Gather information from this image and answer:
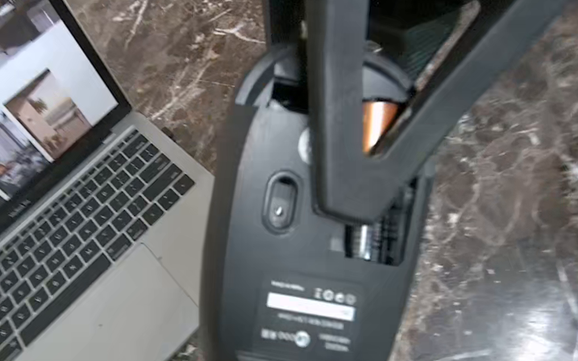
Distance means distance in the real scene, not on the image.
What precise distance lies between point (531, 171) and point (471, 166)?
4.0 centimetres

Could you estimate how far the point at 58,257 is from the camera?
0.31 meters

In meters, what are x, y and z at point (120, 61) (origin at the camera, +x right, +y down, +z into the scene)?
(-0.208, -0.137, 0.448)

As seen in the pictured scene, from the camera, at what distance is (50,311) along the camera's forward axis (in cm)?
28.2

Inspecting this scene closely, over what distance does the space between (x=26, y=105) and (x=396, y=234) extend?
0.34m

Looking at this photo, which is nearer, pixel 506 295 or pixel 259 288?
pixel 259 288

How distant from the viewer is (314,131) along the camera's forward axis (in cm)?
9.7

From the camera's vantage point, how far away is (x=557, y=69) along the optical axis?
38.4 cm

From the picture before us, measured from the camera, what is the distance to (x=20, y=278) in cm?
29.8

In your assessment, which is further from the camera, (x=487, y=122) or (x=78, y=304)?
(x=487, y=122)

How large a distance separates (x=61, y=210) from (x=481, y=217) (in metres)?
0.36

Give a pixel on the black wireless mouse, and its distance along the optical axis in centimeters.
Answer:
(298, 282), 9.8 centimeters

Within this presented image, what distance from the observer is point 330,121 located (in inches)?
3.68

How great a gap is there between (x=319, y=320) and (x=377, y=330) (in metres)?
0.02

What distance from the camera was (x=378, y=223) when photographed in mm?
108

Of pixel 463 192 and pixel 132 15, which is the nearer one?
pixel 463 192

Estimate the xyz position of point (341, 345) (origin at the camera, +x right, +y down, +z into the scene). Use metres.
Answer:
(0.013, 0.040, 0.100)

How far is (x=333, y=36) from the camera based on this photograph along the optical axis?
0.294 feet
